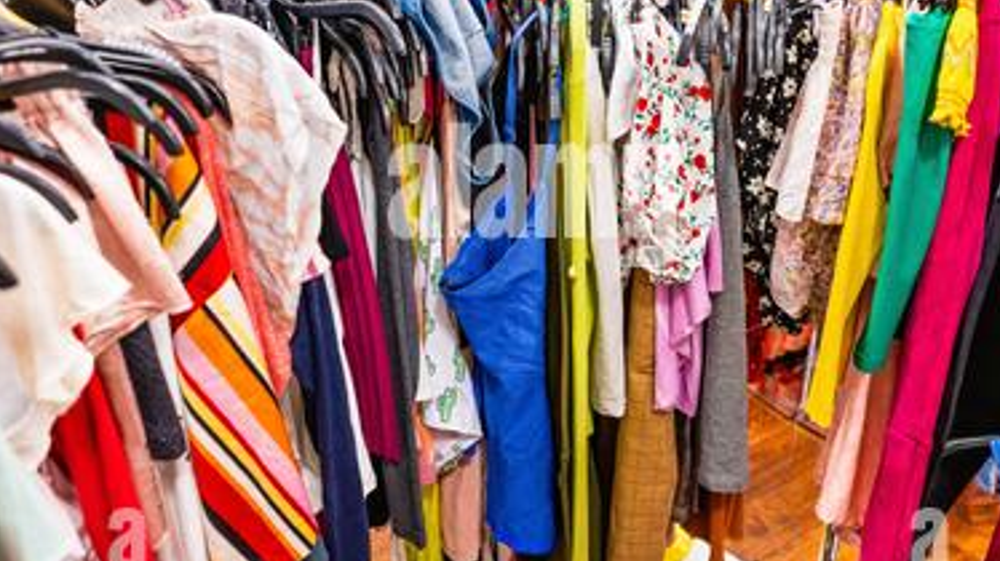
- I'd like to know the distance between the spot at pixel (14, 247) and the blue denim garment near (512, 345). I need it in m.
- About 0.901 m, straight-line.
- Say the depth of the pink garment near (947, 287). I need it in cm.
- It's roughly 152.5 cm from the lens.
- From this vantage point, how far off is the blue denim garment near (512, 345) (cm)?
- Looks like 160.2 cm.
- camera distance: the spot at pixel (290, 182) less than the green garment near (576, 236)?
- Yes
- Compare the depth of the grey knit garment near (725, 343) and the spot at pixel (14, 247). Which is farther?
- Farther: the grey knit garment near (725, 343)
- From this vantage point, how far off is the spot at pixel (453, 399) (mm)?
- Around 1621 mm.
